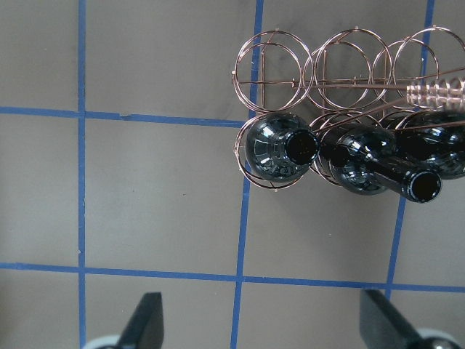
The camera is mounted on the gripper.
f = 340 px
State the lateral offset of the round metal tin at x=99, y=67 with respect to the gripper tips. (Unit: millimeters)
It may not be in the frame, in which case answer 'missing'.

missing

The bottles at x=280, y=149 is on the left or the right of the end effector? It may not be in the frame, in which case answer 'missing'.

Right.

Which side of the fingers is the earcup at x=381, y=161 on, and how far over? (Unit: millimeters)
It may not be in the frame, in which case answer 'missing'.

missing

